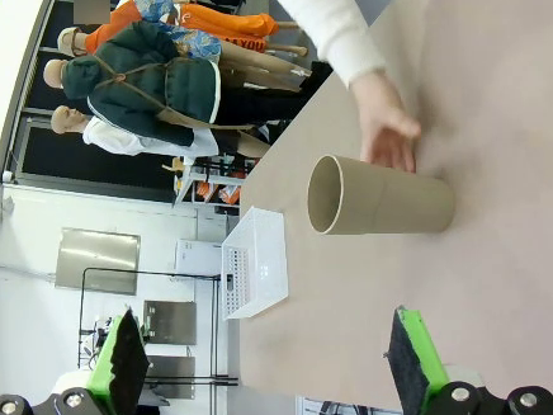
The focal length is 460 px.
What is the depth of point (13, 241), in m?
3.879
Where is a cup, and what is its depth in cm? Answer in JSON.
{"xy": [379, 196], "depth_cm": 46.4}
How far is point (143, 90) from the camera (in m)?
2.143
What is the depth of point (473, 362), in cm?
43.5
